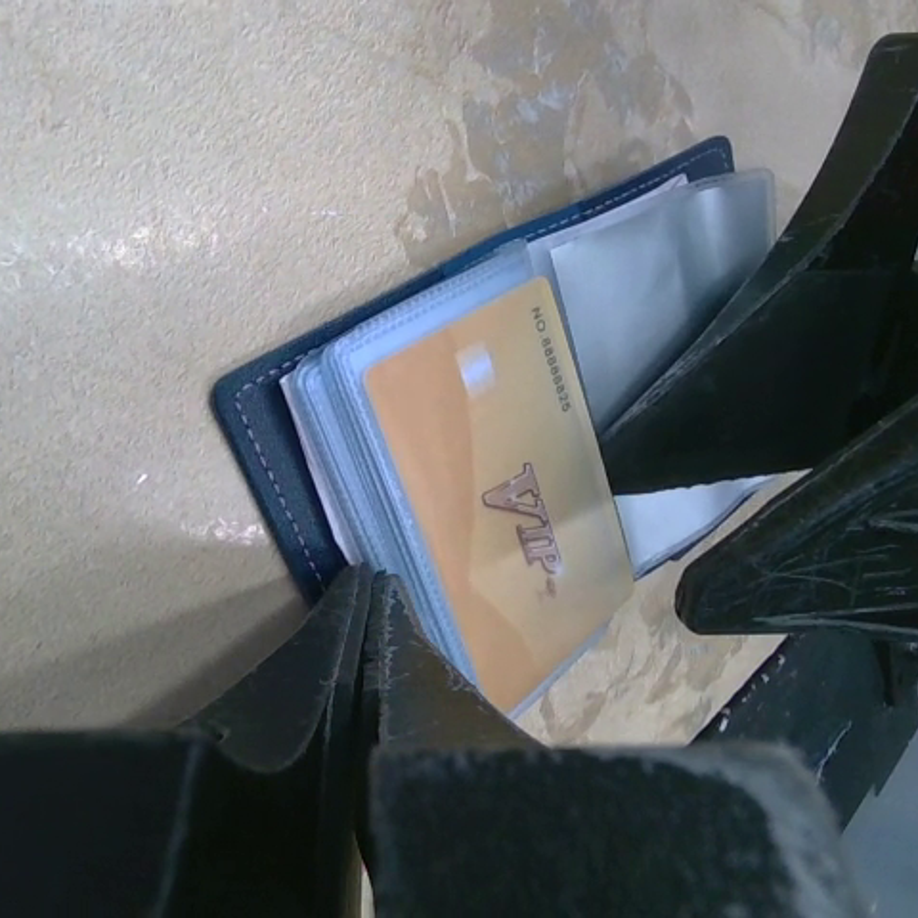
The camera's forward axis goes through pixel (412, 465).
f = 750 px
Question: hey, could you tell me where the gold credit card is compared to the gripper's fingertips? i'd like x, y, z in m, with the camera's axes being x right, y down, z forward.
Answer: (0.022, -0.037, 0.007)

